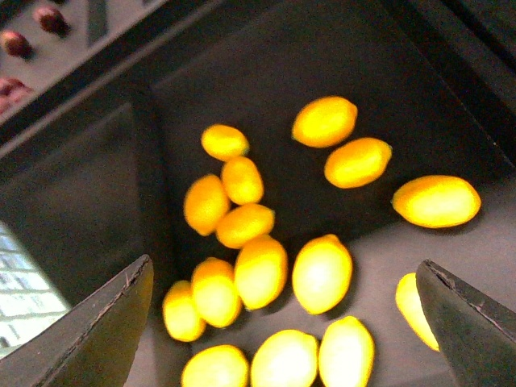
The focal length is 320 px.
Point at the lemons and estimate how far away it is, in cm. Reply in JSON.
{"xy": [322, 274], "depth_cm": 35.7}
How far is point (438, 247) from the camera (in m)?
0.36
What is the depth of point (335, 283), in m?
0.35
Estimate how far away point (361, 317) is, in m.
0.36
